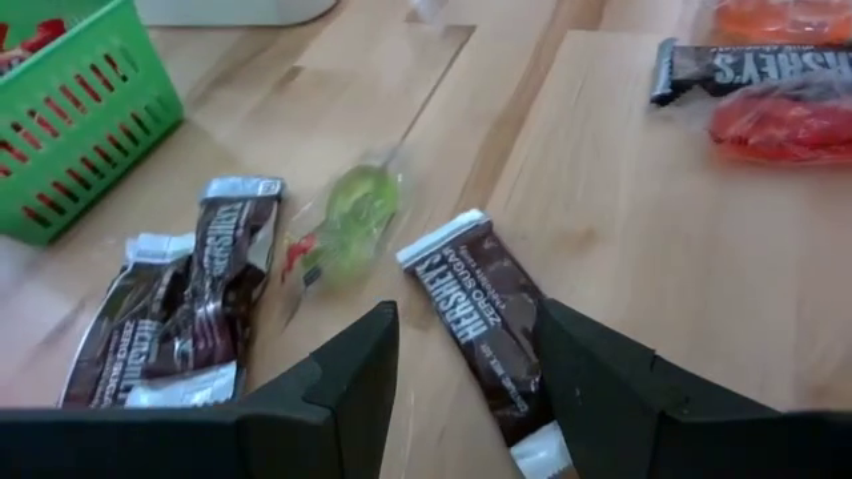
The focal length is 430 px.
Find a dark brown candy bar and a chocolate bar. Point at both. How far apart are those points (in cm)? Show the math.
Dark brown candy bar: pixel (205, 333), depth ≈ 12.4 cm
Chocolate bar: pixel (483, 292), depth ≈ 11.9 cm
Gap across the image ≈ 8.1 cm
Depth gap = 12.4 - 11.9 = 0.5 cm
Straight-line distance = √(gap across the image² + depth gap²) = √(8.1² + 0.5²) = 8.1 cm
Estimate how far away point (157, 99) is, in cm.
19.8
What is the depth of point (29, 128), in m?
0.16
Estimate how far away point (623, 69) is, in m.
0.17
